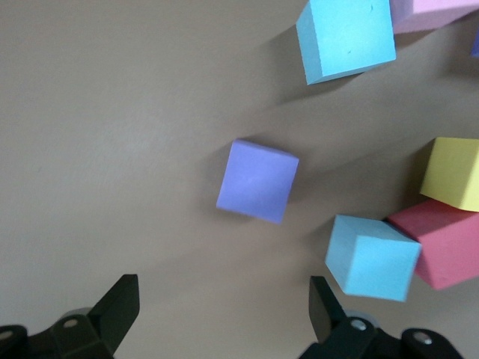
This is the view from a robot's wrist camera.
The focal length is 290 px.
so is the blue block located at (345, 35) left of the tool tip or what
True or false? false
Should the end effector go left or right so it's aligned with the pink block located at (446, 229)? right
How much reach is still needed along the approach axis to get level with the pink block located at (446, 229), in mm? approximately 100 mm
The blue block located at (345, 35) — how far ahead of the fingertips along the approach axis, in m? approximately 0.081 m
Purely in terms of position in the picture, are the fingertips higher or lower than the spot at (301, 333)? higher
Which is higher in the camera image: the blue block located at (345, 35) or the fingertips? the blue block located at (345, 35)
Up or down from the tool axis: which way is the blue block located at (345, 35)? up
